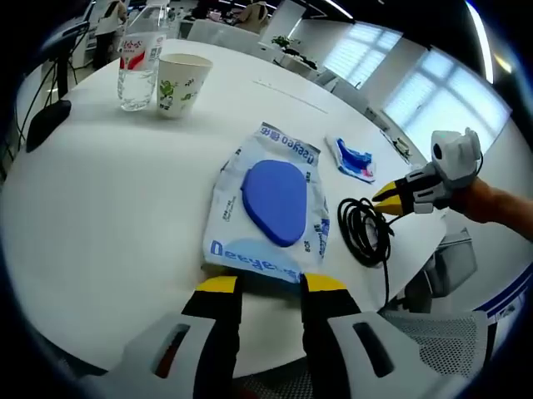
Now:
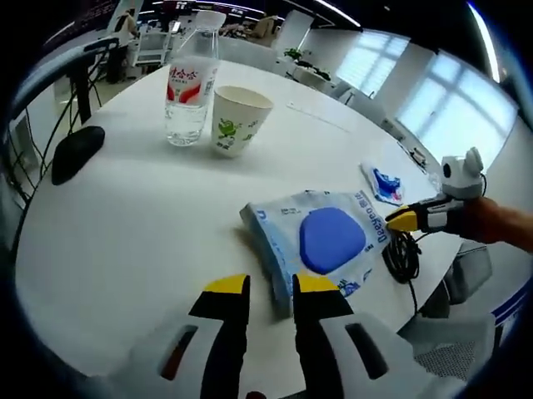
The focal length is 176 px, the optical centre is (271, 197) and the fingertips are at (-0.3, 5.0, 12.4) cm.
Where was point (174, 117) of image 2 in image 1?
[125, 84]
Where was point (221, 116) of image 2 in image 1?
[162, 78]
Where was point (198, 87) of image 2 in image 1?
[143, 54]
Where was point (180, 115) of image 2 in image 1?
[129, 82]
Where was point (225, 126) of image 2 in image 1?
[164, 87]
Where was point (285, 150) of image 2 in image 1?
[235, 114]
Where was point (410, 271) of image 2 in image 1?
[379, 253]
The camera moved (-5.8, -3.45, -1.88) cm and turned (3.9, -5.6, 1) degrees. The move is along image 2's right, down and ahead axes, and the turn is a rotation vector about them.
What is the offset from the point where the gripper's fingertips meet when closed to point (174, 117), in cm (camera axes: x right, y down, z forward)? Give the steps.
In image 1: (125, 84)
Lens distortion: too large to triangulate
Depth ≈ 17.1 cm
Right of the camera ≈ -11.6 cm
Down from the camera ≈ -9.6 cm
From the fingertips = (right, down, depth) - fingertips = (-11.6, -9.6, 17.1) - (-0.3, 5.0, 12.4) = (-11.3, -14.6, 4.7) cm
Is that point where the fingertips would close? no
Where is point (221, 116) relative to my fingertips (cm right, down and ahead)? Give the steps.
In image 1: (162, 78)
Lens distortion: too large to triangulate
Depth ≈ 17.8 cm
Right of the camera ≈ -5.6 cm
Down from the camera ≈ -9.2 cm
From the fingertips = (right, down, depth) - fingertips = (-5.6, -9.2, 17.8) - (-0.3, 5.0, 12.4) = (-5.3, -14.2, 5.4) cm
Is that point where the fingertips would close? no
